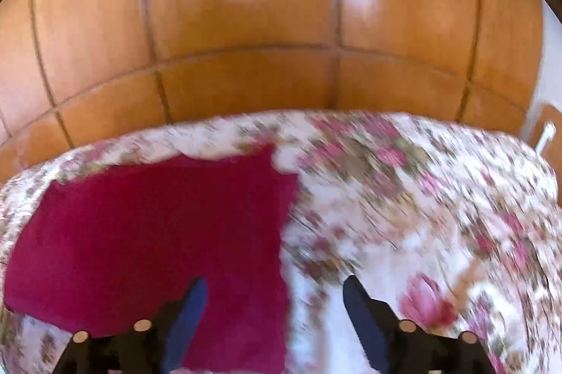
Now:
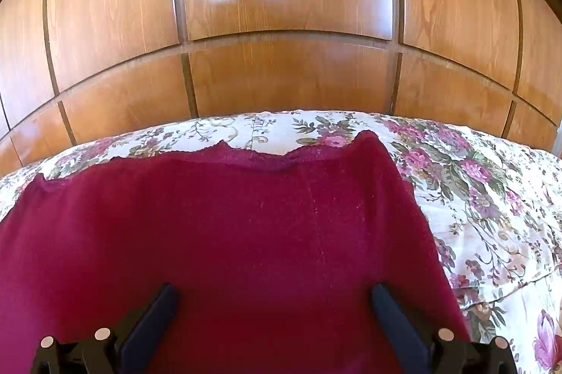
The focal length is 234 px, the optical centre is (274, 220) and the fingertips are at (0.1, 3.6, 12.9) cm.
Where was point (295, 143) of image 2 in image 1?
[232, 148]
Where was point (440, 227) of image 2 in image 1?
[322, 205]
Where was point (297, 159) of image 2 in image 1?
[218, 165]
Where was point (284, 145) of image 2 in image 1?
[223, 150]
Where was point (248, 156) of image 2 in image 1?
[196, 162]
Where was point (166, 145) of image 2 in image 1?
[146, 152]
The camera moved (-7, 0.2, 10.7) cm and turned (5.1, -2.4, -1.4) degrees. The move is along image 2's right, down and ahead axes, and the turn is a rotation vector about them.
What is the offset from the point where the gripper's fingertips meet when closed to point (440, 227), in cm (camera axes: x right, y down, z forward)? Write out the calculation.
Match in image 1: (322, 205)
Lens distortion: too large to triangulate
Depth by eye ≈ 15.9 cm
Right of the camera ≈ 13.9 cm
Down from the camera ≈ 0.6 cm
Offset = (right, down, depth) − fingertips = (13.9, 0.6, 15.9) − (0.1, 3.6, 12.9) = (13.8, -3.0, 3.0) cm
Between the fingers? no
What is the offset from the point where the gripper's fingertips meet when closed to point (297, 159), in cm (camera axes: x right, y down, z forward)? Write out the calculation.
Match in image 1: (218, 165)
Lens distortion: small
Without the rotation = (218, 165) rotated by (-5.1, 2.4, 1.4) degrees = (230, 186)
Disparity in x = 230 − 297 = -67 px
Pixels from centre = 230 − 274 = -44 px
Depth = (focal length × move right − pixels from centre × move ahead) / disparity = (234 × (-7) − (-44) × 10.7) / (-67) = (-1638 − (-470.8)) / (-67) = -1167.2 / (-67) = 17.4 cm
Right of the camera ≈ 1.8 cm
Down from the camera ≈ -4.7 cm
Offset = (right, down, depth) − fingertips = (1.8, -4.7, 17.4) − (0.1, 3.6, 12.9) = (1.7, -8.3, 4.5) cm
Between the fingers? no
